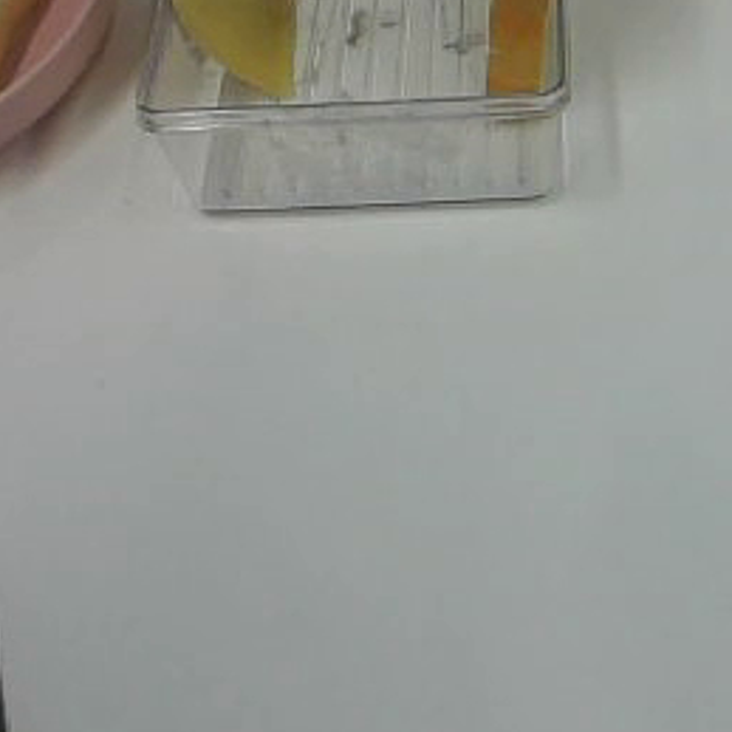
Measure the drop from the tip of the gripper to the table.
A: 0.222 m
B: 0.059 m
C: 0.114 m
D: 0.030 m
A
